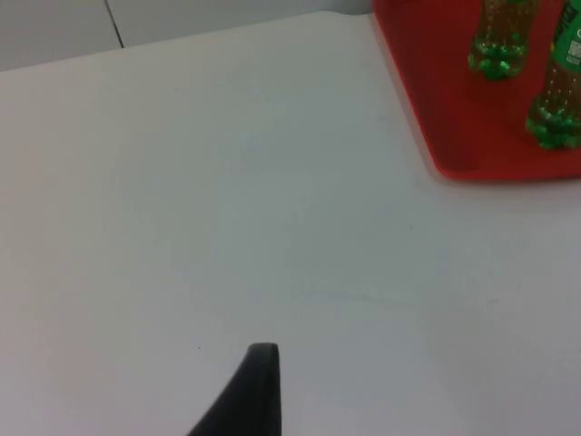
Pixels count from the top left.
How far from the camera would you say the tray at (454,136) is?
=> Its depth is about 562 mm.
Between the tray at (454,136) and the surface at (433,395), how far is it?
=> Around 274 mm.
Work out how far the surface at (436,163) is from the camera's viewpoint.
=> Roughly 525 mm from the viewpoint.
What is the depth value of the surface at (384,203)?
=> Its depth is about 516 mm.
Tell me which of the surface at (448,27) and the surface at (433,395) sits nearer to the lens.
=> The nearer one is the surface at (433,395).
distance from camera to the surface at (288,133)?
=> That's 586 mm.
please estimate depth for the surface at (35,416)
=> Somewhere near 408 mm.
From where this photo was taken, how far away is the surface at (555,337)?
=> The camera is 420 mm from the surface at (555,337).
